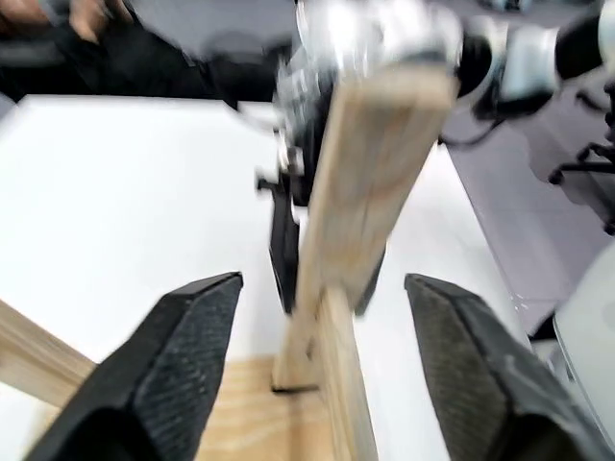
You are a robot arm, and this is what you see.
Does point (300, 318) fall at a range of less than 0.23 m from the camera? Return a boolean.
True

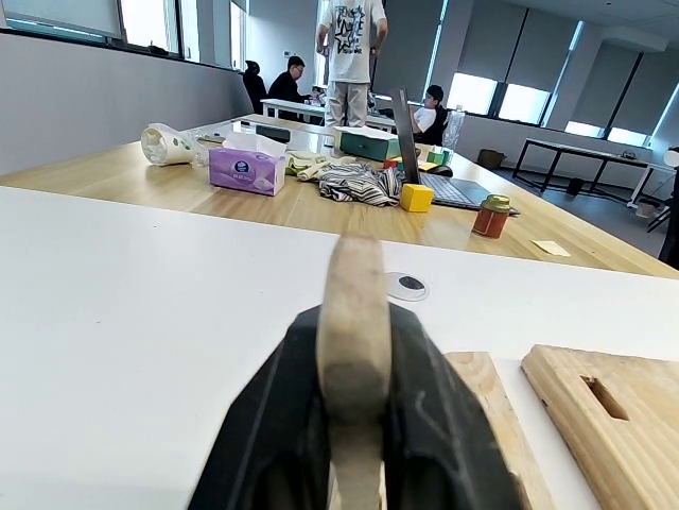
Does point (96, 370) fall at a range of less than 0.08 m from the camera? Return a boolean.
False

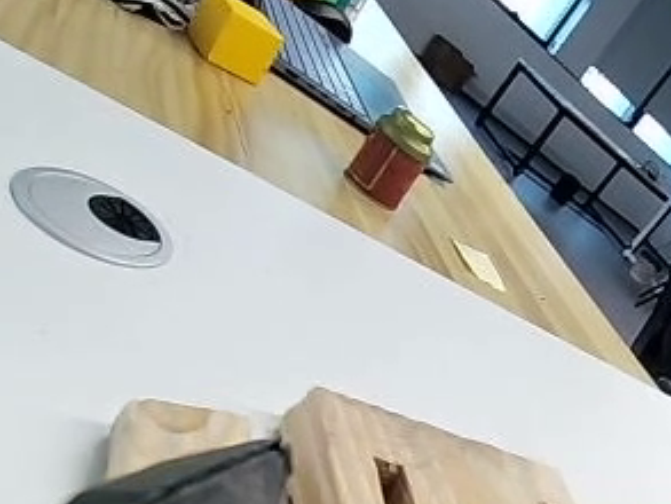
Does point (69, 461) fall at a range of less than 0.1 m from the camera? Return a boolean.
False

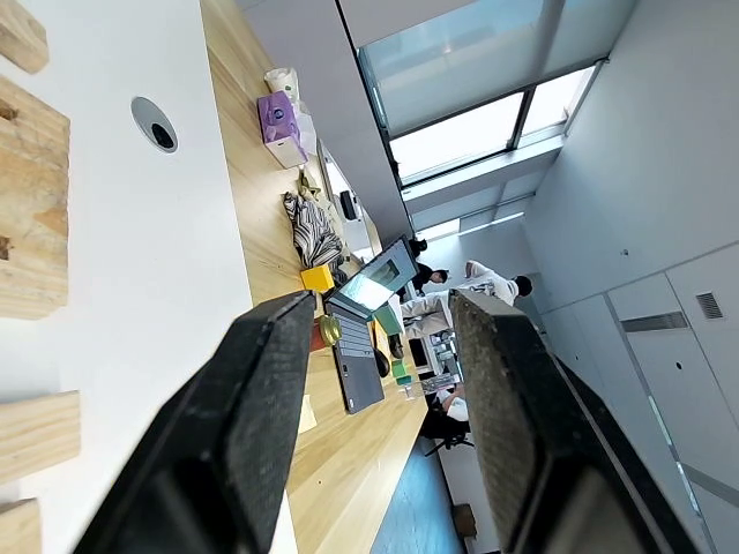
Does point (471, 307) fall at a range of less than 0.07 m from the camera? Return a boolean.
False

